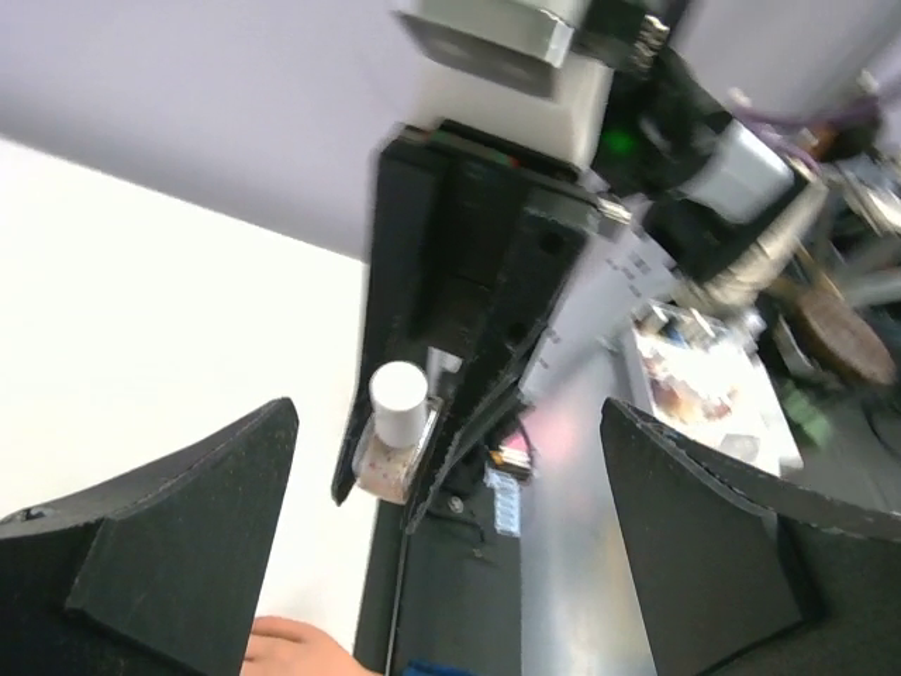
how far do I still have to push forward to be even with the spot at pixel column 392, row 430
Give it in centimeters. -> Roughly 0.7 centimeters.
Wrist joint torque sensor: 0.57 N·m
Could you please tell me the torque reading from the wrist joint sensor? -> The wrist joint torque sensor reads 0.57 N·m.
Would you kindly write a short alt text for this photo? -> A tilted wrist-camera view of a cluttered workspace, with dark gripper fingers at the edges and a black device holding a white cylinder in the middle.
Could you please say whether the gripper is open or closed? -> The gripper is open, with a wide gap between its two fingers.
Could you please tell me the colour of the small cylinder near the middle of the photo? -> White
